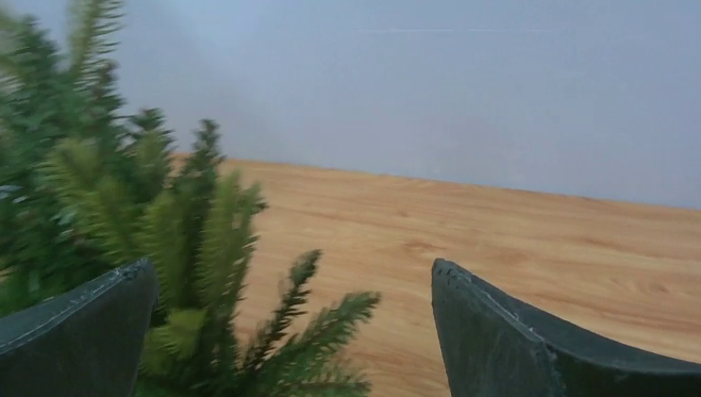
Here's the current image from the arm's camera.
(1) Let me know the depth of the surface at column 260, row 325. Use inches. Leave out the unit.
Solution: 21.6
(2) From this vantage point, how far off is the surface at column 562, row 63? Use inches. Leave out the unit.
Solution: 22.7
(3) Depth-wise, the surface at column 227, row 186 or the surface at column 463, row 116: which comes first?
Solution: surface at column 227, row 186
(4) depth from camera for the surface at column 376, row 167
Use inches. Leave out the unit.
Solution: 29.9
